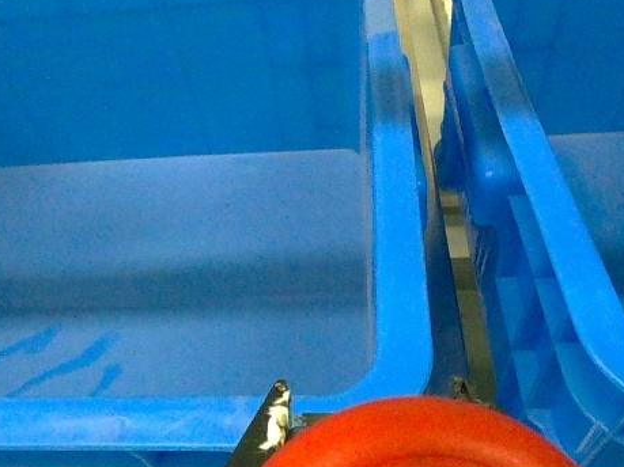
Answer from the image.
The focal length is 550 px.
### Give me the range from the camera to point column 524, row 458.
6.1 centimeters

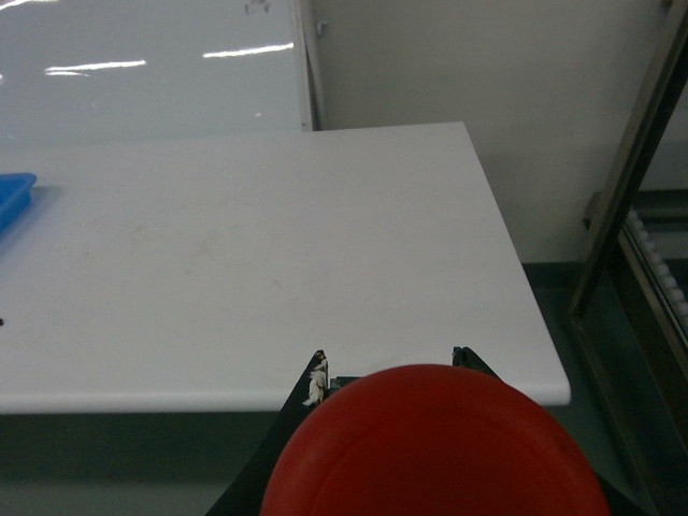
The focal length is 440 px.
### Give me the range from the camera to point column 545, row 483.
6.2 centimeters

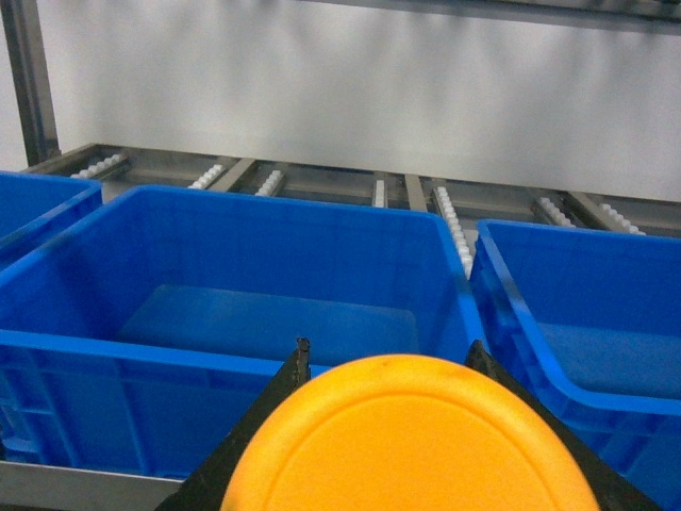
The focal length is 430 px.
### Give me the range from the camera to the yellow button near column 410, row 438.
7.2 centimeters

